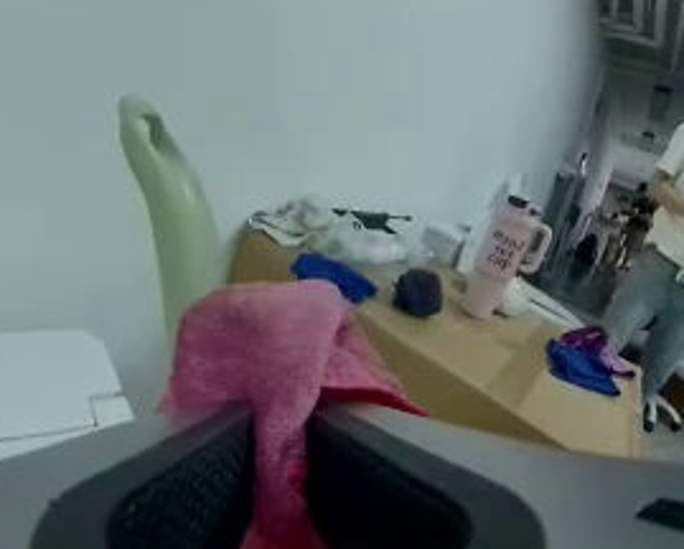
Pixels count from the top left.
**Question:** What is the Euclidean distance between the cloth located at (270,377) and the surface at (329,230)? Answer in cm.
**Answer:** 72.7 centimetres.

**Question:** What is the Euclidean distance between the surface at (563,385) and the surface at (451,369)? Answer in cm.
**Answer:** 23.8 centimetres.

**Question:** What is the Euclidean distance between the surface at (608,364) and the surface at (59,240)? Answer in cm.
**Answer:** 99.2 centimetres.

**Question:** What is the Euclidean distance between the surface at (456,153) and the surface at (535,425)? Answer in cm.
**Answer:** 107.8 centimetres.

